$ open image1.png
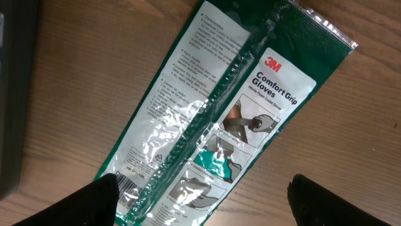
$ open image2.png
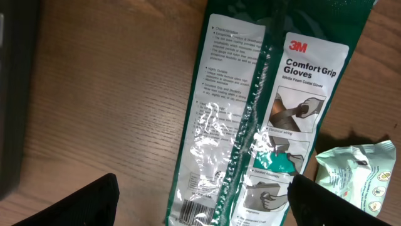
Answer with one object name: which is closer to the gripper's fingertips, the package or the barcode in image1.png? The package
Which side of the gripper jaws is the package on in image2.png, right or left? Right
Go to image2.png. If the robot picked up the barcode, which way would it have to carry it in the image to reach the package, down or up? Up
